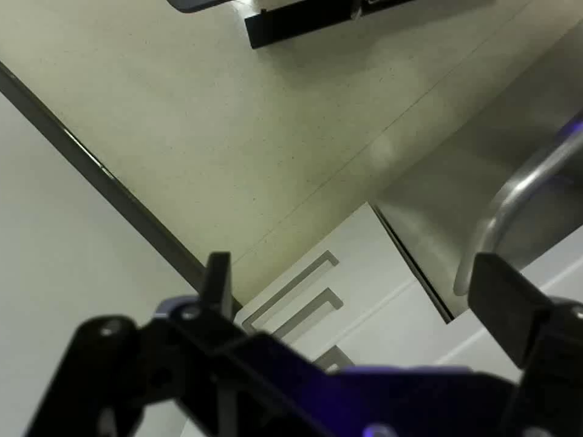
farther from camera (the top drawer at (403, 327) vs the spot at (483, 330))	the top drawer at (403, 327)
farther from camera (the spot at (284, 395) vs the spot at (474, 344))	the spot at (474, 344)
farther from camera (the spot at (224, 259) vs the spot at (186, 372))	the spot at (224, 259)
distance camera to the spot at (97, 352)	10 centimeters
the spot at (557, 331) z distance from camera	11 centimeters
